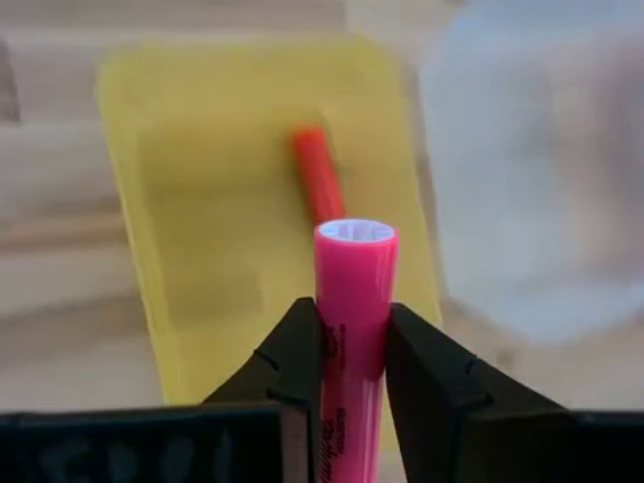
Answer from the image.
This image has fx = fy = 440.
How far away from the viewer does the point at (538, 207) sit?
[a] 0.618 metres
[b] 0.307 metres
[b]

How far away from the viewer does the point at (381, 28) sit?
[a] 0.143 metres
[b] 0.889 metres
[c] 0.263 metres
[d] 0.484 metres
[c]

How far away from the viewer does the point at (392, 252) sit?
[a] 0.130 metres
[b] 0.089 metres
[b]

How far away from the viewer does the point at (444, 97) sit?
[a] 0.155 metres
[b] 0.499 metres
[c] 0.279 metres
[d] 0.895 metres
[c]

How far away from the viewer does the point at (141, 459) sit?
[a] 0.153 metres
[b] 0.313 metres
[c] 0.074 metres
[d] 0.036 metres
[d]

